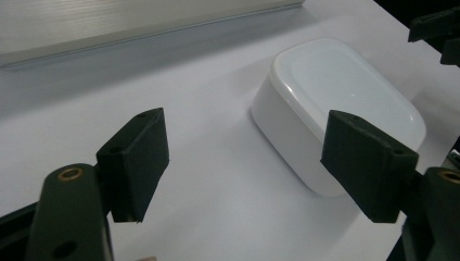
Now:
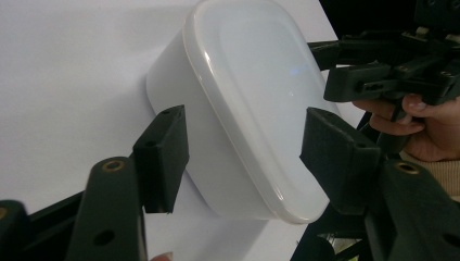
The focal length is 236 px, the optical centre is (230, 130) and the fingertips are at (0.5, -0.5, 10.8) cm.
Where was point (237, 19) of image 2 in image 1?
[303, 56]
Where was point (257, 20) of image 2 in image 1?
[318, 52]
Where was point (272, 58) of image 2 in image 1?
[334, 74]
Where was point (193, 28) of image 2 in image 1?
[275, 70]
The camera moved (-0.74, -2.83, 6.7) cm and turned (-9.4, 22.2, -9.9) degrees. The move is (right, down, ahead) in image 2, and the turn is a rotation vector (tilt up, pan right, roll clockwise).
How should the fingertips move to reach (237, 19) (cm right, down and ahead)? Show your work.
Match in image 1: (303, 56)
Lens distortion: small, but the point shifts too little to triangulate reliably
Depth by eye ≈ 12.1 cm
Right of the camera = (x − centre x) × depth / focal length = (237 − 230) × 12.1 / 236 = 0.4 cm
Down from the camera = (y − centre y) × depth / focal length = (19 − 130) × 12.1 / 236 = -5.7 cm
Offset = (right, down, depth) − fingertips = (0.4, -5.7, 12.1) − (0.5, -0.5, 10.8) = (-0.1, -5.2, 1.3) cm
Would closing now pinch that exact spot? no
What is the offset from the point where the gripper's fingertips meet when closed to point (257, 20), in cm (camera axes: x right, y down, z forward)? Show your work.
Match in image 1: (318, 52)
Lens distortion: small
Corrected for the turn = (318, 52) rotated by (9.4, -22.2, 9.9) degrees = (240, 23)
Disparity in x = 240 − 257 = -17 px
Pixels from centre = 240 − 230 = 10 px
Depth = (focal length × move right − pixels from centre × move ahead) / disparity = (236 × (-0.74) − 10 × 6.7) / (-17) = (-174.64 − 67) / (-17) = -241.64 / (-17) = 14.2 cm
Right of the camera = (x − centre x) × depth / focal length = (257 − 230) × 14.2 / 236 = 1.6 cm
Down from the camera = (y − centre y) × depth / focal length = (20 − 130) × 14.2 / 236 = -6.6 cm
Offset = (right, down, depth) − fingertips = (1.6, -6.6, 14.2) − (0.5, -0.5, 10.8) = (1.1, -6.1, 3.4) cm
Would closing now pinch that exact spot? no
